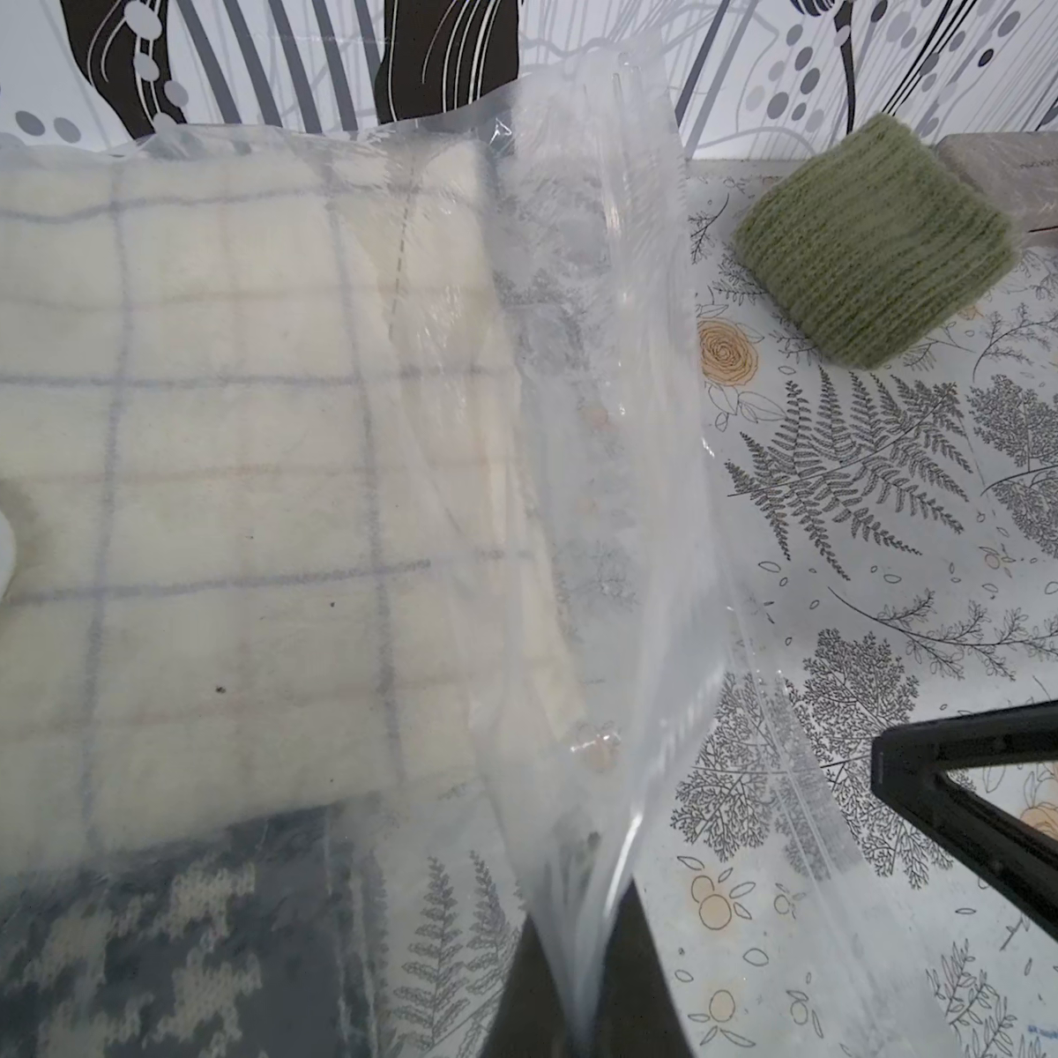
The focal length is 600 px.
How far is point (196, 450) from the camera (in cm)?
17.4
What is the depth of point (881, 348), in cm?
28.7
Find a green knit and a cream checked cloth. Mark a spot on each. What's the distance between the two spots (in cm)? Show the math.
Green knit: at (874, 244), depth: about 28.8 cm
Cream checked cloth: at (197, 358), depth: about 18.6 cm
Offset in the image plane: about 27.4 cm
Depth offset = 28.8 - 18.6 = 10.2 cm
Straight-line distance = sqrt(offset in the image plane^2 + depth offset^2) = sqrt(27.4^2 + 10.2^2) = 29.2 cm
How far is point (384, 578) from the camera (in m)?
0.173
